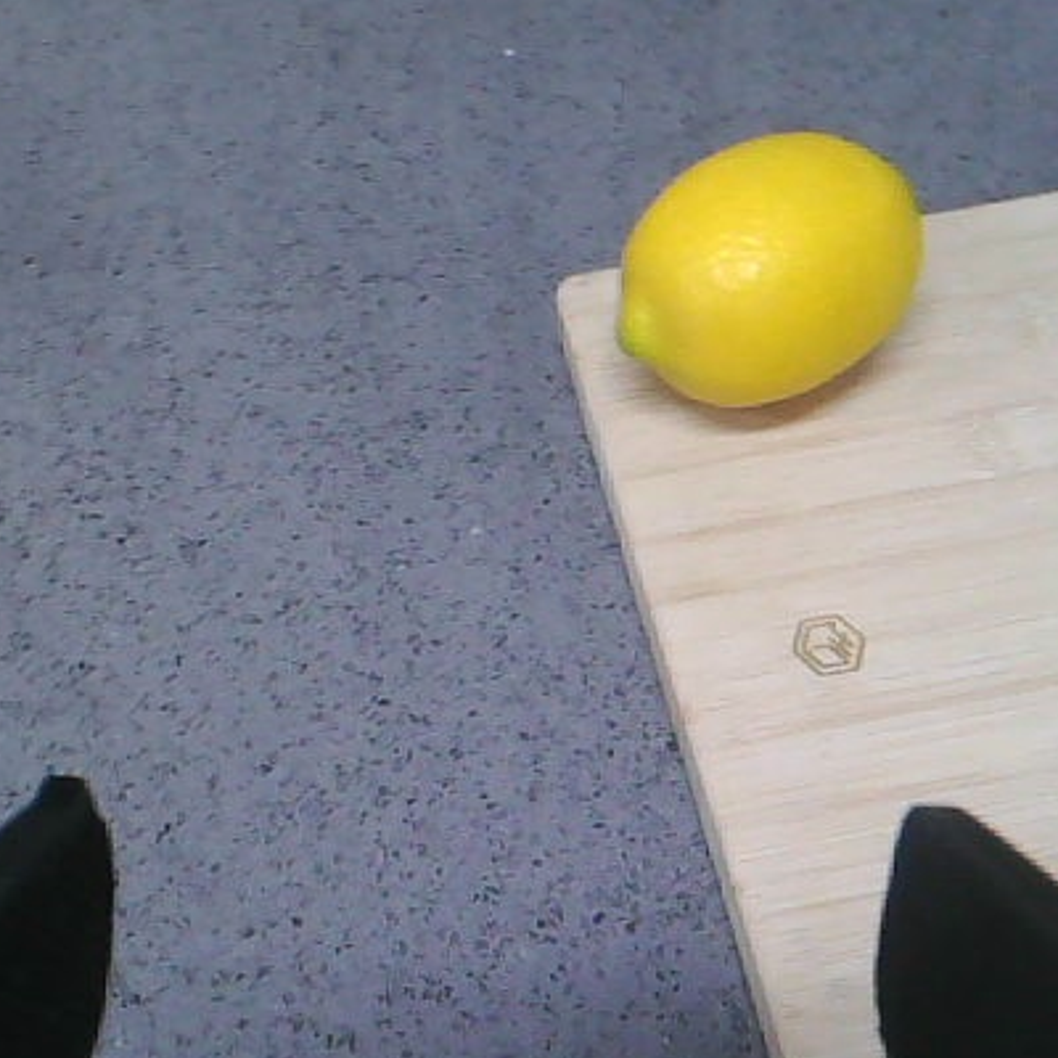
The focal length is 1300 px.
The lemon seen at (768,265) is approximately 76mm in width.
